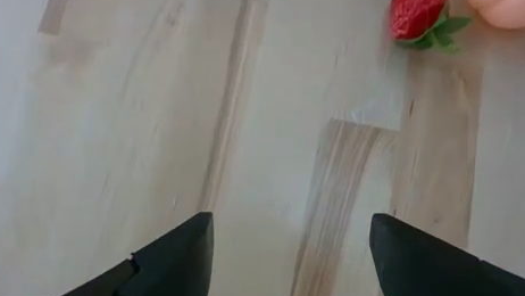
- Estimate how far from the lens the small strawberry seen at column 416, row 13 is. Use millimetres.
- The small strawberry seen at column 416, row 13 sits about 195 millimetres away.
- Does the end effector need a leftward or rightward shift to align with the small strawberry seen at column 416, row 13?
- Right, as far as I can tell.
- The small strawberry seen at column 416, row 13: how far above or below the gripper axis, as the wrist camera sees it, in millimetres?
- Looks like 64 millimetres up.
